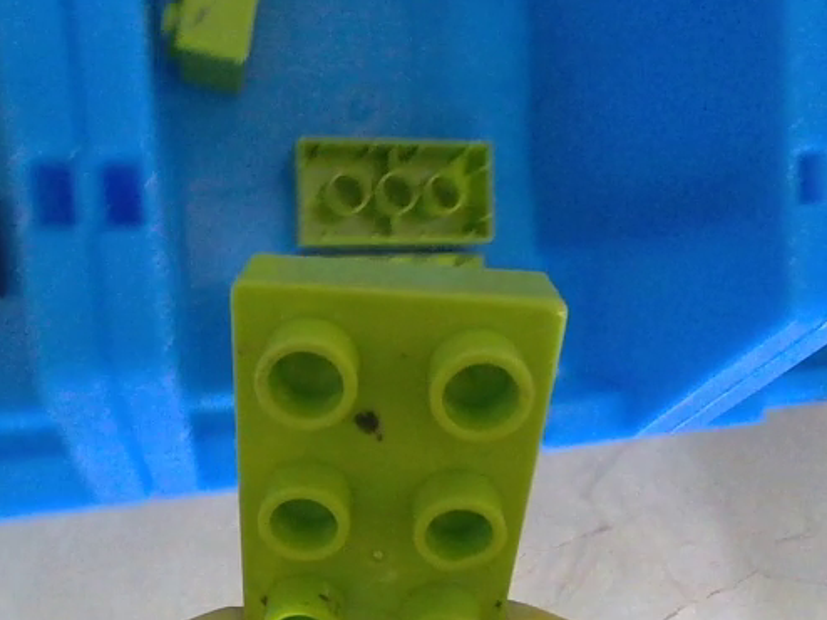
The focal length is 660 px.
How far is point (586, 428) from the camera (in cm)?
19.5
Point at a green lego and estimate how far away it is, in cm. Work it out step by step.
Pixel: (392, 382)
Edges: (239, 497), (523, 517)
Size in pixels = √((523 − 239)² + (517 − 497)²) = 285 px
Real size ≈ 3.1 cm
Distance from the camera = focal length × real size ÷ size in pixels = 660 × 3.1 ÷ 285 = 7.2 cm
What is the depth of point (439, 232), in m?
0.22
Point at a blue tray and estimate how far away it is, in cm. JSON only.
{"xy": [678, 133], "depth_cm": 17.0}
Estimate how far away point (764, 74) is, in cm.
14.3
